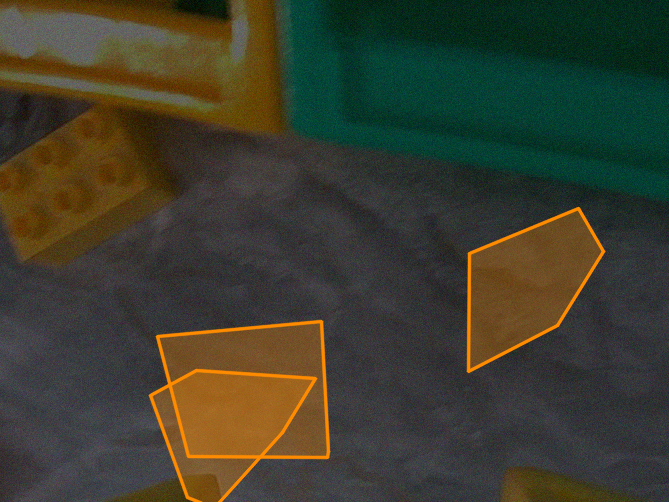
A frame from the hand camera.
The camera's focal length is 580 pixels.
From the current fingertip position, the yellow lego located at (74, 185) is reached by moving 0.085 m left, 0.024 m up and 0.100 m forward.
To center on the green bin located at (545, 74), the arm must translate right.
